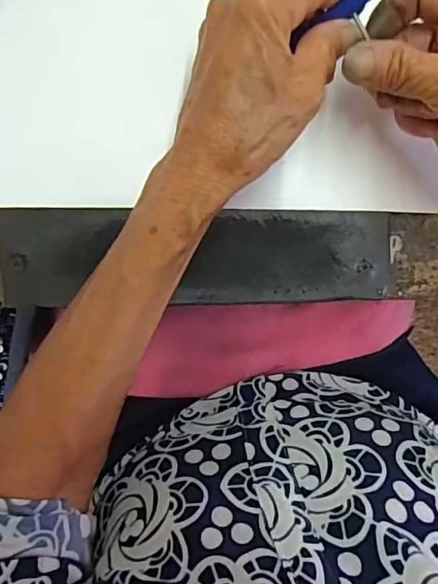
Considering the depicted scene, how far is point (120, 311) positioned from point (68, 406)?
5.1 centimetres

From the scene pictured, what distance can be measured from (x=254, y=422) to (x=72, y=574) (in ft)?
0.407

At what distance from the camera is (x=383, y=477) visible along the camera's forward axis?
0.258 meters

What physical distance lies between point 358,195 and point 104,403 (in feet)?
0.592

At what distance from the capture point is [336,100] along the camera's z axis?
0.284 m

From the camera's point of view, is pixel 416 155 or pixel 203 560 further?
pixel 416 155

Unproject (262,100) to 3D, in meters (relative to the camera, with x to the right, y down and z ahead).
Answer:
(0.018, -0.078, 0.200)

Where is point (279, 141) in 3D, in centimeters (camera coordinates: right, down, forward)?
(2.6, -6.5, 21.2)

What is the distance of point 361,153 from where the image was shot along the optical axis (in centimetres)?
28.8

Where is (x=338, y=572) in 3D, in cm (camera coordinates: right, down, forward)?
(5.1, 11.8, 21.4)

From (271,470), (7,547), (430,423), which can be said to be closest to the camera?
(7,547)

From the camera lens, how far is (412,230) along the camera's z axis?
303 millimetres

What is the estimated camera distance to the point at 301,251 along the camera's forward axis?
0.285 m

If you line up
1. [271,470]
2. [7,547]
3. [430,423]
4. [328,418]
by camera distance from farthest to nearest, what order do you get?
1. [430,423]
2. [328,418]
3. [271,470]
4. [7,547]

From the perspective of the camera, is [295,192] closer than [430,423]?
Yes

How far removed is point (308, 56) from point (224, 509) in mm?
216

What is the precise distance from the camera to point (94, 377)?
23.5 centimetres

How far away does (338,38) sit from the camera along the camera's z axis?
0.229 m

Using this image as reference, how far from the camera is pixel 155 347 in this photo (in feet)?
1.115

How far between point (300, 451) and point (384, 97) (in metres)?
0.194

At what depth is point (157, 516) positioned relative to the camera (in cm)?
25.7

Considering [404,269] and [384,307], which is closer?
[404,269]

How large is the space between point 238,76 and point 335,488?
20.2 centimetres
